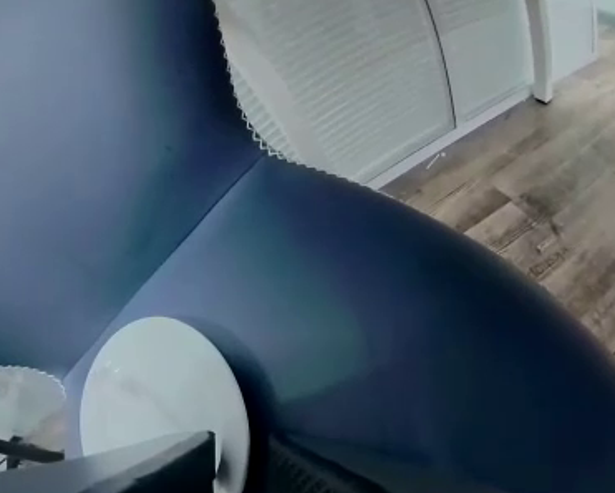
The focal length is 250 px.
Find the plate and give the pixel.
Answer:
[143,395]

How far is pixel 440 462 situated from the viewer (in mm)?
79

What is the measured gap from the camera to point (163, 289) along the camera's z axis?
0.608 feet

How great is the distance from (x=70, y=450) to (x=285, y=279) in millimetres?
284

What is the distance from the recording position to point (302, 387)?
0.347 ft

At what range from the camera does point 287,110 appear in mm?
610

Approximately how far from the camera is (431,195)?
749 mm

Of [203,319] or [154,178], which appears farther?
[154,178]

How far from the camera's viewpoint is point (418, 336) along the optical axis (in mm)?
103

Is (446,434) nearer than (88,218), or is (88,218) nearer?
(446,434)

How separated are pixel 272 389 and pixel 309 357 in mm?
24

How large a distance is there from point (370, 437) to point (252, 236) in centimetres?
13.7

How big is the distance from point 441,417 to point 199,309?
150mm

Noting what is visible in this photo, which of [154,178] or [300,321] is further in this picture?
[154,178]

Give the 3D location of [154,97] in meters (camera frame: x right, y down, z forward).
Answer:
(-0.096, -0.110, 0.148)

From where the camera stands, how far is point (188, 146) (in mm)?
177

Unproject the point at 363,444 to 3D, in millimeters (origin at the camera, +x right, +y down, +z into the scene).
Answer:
(28, 78, 86)

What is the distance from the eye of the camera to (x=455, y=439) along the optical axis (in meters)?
0.075
